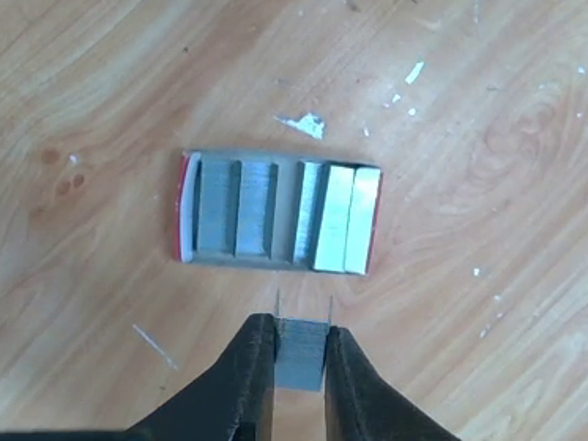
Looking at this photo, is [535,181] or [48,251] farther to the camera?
[535,181]

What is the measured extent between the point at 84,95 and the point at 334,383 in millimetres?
138

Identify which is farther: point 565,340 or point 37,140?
point 565,340

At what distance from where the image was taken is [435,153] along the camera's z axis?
0.225 metres

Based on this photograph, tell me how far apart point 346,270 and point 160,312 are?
0.218 feet

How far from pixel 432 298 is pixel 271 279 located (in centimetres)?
6.3

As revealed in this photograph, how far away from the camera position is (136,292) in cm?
21.2

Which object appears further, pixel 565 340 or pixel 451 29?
pixel 565 340

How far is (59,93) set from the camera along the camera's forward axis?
0.196 metres

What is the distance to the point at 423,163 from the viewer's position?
225 millimetres

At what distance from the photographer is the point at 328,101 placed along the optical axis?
0.702ft

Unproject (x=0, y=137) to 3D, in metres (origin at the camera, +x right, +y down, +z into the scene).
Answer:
(-0.092, -0.026, 0.195)

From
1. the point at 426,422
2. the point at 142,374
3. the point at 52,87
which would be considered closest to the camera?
the point at 426,422

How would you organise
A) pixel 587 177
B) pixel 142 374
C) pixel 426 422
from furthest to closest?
pixel 587 177 → pixel 142 374 → pixel 426 422

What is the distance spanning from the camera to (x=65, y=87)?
0.196 meters

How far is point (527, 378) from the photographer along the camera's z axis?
0.250 m

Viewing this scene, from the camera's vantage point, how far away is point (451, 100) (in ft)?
0.731

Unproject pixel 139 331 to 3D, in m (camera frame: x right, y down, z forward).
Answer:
(-0.054, 0.039, 0.214)

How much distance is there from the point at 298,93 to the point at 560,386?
164 mm

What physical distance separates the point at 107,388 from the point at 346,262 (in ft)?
0.312

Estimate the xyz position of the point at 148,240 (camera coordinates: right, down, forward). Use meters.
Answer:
(-0.049, 0.007, 0.210)

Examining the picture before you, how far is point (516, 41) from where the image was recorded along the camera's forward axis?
0.224m

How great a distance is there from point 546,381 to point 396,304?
78mm
